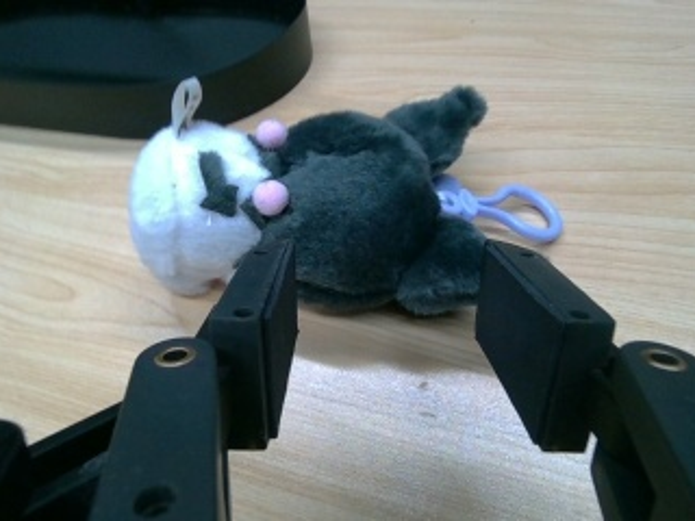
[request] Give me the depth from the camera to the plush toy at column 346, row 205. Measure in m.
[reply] 0.139 m.
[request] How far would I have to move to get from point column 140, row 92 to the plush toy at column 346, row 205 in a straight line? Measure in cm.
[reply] 14.3 cm.
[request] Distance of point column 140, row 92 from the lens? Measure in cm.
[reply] 22.2 cm.
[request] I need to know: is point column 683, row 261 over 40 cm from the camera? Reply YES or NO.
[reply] NO.
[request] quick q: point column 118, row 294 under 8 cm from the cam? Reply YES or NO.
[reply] NO.
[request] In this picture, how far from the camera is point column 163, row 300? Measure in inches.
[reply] 6.8 in.
